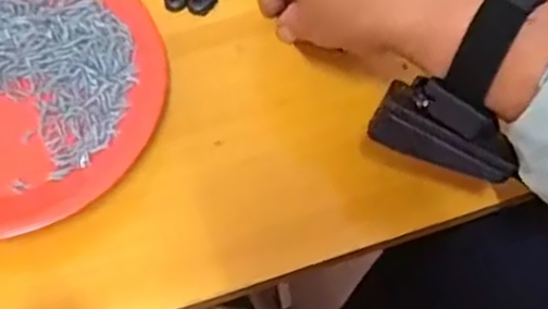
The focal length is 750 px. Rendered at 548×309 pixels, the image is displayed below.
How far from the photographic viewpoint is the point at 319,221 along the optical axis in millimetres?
421

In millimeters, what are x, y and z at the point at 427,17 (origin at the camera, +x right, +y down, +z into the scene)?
(72, -64, 362)

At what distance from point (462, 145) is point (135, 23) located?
7.99 inches

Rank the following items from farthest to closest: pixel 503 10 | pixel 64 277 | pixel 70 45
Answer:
pixel 70 45 → pixel 64 277 → pixel 503 10

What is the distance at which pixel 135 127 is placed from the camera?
1.375 feet

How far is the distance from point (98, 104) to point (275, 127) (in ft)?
0.341

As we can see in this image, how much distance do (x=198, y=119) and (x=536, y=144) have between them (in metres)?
0.188

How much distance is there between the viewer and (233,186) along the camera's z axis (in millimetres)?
423

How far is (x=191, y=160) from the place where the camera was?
426 mm

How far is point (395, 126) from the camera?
380 mm

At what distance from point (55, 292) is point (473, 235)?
0.265m

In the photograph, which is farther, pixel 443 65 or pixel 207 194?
pixel 207 194

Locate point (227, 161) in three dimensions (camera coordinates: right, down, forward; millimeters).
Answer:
(-27, 4, 429)

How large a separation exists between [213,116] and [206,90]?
19 mm

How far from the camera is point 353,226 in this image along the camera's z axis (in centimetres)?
42.0

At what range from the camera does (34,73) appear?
44.2cm

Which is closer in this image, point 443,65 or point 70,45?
point 443,65

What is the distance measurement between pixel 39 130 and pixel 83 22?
7.3cm

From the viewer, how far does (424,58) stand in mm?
368

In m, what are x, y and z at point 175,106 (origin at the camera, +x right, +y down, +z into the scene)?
(-0.058, -0.029, 0.442)

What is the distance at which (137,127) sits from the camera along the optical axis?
0.419m

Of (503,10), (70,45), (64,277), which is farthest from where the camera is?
(70,45)

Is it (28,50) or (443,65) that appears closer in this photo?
(443,65)
